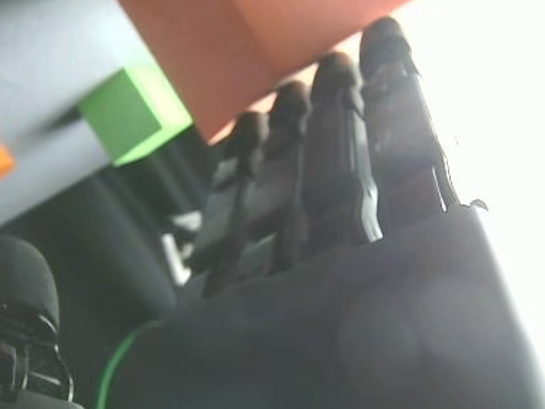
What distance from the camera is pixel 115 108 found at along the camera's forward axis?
41.9cm

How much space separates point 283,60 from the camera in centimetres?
16.3

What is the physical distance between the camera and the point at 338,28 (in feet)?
0.56

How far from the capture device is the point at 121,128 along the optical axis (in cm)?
42.3

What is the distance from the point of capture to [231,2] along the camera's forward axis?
0.16 meters
